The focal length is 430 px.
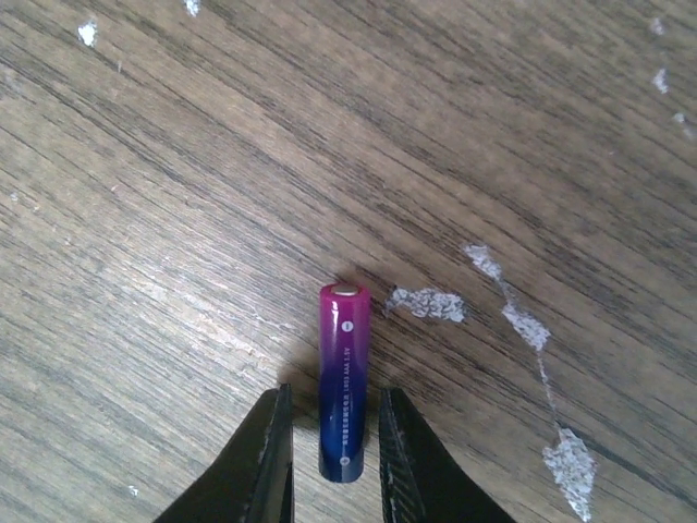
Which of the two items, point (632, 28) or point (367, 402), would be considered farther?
point (367, 402)

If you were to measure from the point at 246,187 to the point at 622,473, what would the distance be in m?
0.101

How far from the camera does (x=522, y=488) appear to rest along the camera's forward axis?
3.77 inches

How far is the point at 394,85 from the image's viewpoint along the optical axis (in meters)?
0.079

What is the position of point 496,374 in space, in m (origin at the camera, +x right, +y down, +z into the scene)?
(0.032, 0.024, 0.090)

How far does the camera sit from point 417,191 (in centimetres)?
8.3

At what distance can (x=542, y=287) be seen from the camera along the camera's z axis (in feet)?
0.276

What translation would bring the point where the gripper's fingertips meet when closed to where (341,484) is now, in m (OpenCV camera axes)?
(-0.003, 0.020, 0.008)

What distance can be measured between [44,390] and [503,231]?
121 millimetres

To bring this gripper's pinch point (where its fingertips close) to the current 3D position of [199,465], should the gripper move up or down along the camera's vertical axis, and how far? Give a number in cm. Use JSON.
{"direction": "down", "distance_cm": 1.8}

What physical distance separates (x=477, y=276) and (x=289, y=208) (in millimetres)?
41

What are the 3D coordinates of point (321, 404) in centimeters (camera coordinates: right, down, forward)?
(-0.5, 3.0, 9.0)

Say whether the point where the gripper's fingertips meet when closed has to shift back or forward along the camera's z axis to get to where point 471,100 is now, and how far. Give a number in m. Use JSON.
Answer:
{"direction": "back", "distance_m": 0.017}

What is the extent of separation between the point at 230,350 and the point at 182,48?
0.065m

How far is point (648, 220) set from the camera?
0.256 feet

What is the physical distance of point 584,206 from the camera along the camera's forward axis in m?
0.079

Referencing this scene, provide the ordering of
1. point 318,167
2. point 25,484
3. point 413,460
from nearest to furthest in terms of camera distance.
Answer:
point 413,460 → point 318,167 → point 25,484

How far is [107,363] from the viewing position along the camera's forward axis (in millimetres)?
105

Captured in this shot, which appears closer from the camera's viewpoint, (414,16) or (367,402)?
(414,16)

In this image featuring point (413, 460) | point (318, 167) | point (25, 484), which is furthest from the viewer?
point (25, 484)

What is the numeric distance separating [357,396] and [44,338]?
8.2 centimetres

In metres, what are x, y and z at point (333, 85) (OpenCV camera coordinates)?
(-0.002, -0.034, 0.081)

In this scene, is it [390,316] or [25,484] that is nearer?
[390,316]

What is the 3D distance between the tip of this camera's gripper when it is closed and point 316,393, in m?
0.010

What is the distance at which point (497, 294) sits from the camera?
8.6 cm

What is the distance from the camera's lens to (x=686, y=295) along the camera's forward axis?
0.080 metres

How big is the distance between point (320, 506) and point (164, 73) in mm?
106
